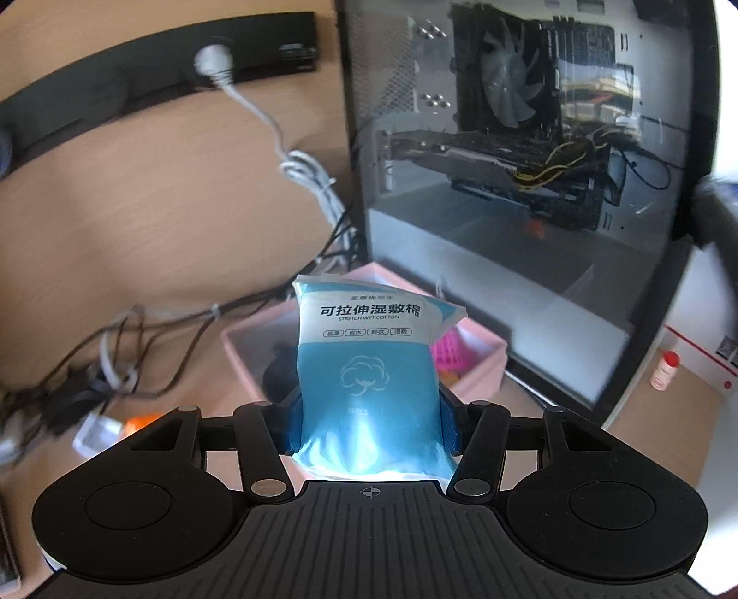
Operator: how far is the pink box seen at x=480, y=375 from the white battery holder seen at x=97, y=437 in real life
Give it in inches.
Robot: 15.7 in.
Operator: Estimate the distance between the camera and the pink box seen at x=480, y=375. Give it in inches.
Robot: 10.4 in.
Operator: Report the depth difference of the spot at pixel x=82, y=200 with respect to the spot at pixel x=638, y=277. Give it in inches.
Robot: 3.7 in.
Operator: Range to the white battery holder seen at x=97, y=437? Give it in inches.
Robot: 10.5 in.
Operator: Between the spot at pixel x=398, y=344 and the spot at pixel x=120, y=106, what's closest to the camera?
Robot: The spot at pixel x=398, y=344.
